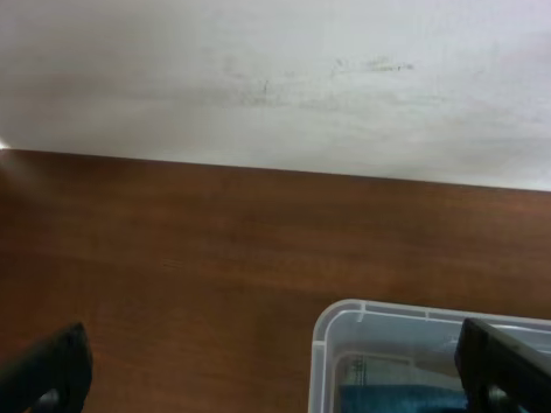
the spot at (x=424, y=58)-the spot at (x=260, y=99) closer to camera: the spot at (x=424, y=58)
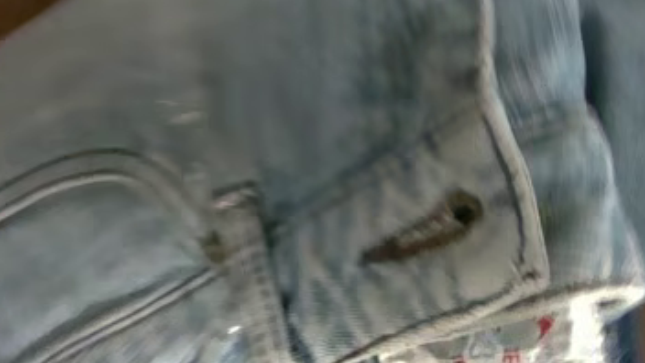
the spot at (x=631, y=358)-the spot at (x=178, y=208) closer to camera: the spot at (x=178, y=208)
